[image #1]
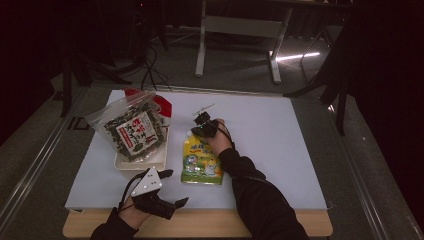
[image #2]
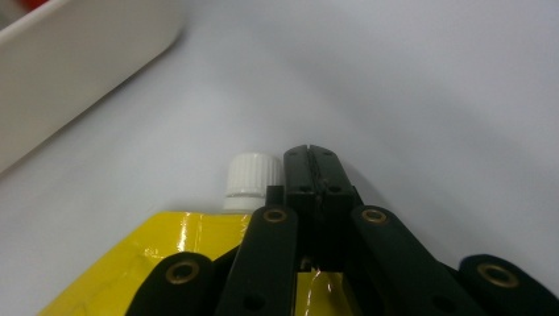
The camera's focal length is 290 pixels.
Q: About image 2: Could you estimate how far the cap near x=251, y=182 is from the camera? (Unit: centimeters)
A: 8.9 centimetres.
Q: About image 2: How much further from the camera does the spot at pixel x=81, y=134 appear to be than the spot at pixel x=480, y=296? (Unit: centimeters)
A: 7.8 centimetres.
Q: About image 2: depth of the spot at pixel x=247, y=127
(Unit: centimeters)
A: 12.6 centimetres.
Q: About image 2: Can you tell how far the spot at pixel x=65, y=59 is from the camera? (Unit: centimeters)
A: 10.6 centimetres.
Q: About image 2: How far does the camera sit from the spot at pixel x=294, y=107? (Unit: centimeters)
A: 12.8 centimetres.
